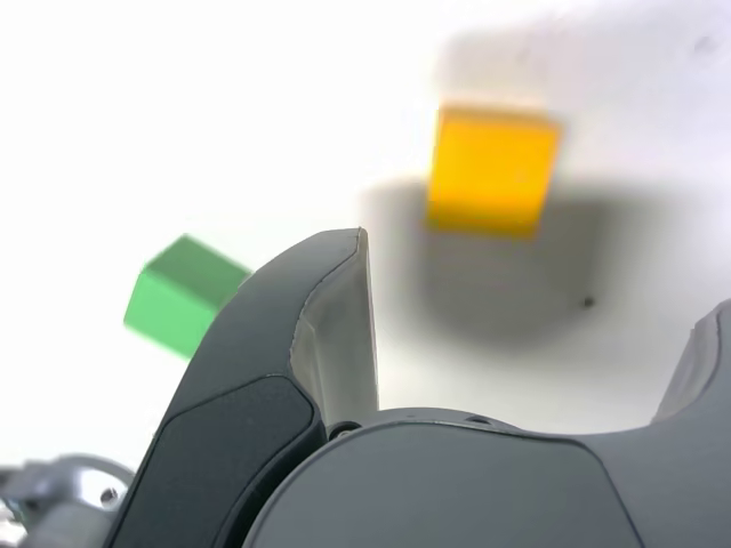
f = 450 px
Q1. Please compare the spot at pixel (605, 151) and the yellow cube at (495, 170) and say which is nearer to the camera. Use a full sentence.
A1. Of the spot at pixel (605, 151) and the yellow cube at (495, 170), nearest the camera position is the yellow cube at (495, 170).

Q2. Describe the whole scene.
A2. A dark grey gripper with two curved fingers reaches in from the bottom of the view over a bright white surface. A yellow-orange block sits ahead of the gripper, and a green block is partly hidden behind the left finger. A blurry grey, metallic-looking object shows in the bottom left corner.

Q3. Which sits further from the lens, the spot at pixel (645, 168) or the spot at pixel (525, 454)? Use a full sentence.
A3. Of the spot at pixel (525, 454) and the spot at pixel (645, 168), the more remote from the camera is the spot at pixel (645, 168).

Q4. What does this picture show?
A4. It shows a grey robot gripper over a white surface with a yellow-orange block and a green block.

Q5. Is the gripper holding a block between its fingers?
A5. No, its fingers are open and empty.

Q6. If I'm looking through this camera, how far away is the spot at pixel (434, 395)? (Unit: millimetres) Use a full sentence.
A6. The range from the camera to the spot at pixel (434, 395) is 262 millimetres.

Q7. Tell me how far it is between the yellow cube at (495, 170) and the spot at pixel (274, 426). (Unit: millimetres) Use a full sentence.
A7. The distance separating the yellow cube at (495, 170) and the spot at pixel (274, 426) is roughly 122 millimetres.

